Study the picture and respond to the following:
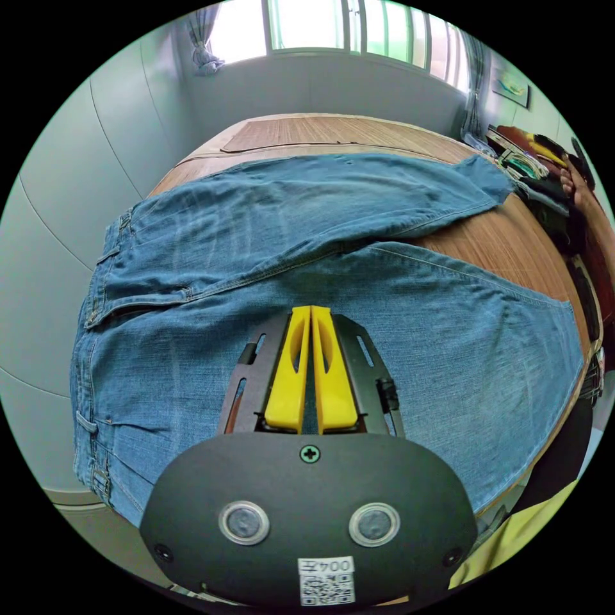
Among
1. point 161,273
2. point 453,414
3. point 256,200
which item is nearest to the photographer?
point 453,414

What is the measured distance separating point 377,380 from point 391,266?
0.129 metres

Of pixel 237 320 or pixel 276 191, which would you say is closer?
pixel 237 320

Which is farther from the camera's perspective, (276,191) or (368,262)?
(276,191)

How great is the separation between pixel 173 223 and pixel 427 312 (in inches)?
13.80

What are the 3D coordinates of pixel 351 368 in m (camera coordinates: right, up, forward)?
(0.019, -0.025, 0.081)

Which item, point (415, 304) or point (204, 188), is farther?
point (204, 188)

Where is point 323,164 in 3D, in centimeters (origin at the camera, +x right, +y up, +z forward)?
(2.4, 28.7, 27.8)

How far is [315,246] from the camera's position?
16.3 centimetres

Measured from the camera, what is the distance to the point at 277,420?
6.1cm

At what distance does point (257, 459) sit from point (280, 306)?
125 mm

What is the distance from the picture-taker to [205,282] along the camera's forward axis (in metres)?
0.172

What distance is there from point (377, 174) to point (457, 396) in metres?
0.363

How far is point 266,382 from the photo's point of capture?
7.3 centimetres

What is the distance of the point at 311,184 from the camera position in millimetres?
243

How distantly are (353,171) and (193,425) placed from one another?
1.394ft

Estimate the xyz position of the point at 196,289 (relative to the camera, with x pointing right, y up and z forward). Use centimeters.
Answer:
(-11.9, 2.6, 16.6)

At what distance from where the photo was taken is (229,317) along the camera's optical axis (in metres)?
0.149

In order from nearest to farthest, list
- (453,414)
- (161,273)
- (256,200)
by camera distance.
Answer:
(453,414) < (161,273) < (256,200)

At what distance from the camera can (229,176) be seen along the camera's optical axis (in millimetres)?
254

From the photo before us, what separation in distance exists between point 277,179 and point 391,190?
19.1cm

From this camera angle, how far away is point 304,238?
0.192 meters

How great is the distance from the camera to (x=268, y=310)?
0.511ft
